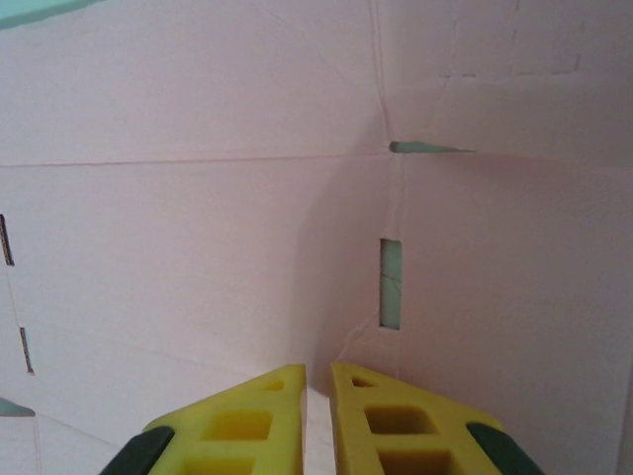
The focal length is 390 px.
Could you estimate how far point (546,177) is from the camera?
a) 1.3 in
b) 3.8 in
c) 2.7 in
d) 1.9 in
c
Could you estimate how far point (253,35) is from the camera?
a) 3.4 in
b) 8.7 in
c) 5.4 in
a
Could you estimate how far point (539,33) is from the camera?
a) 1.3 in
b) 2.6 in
b
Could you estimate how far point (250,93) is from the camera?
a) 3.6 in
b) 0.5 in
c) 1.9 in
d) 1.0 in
a
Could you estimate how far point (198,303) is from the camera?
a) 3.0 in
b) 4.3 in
b
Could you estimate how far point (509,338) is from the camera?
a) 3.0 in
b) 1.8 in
a
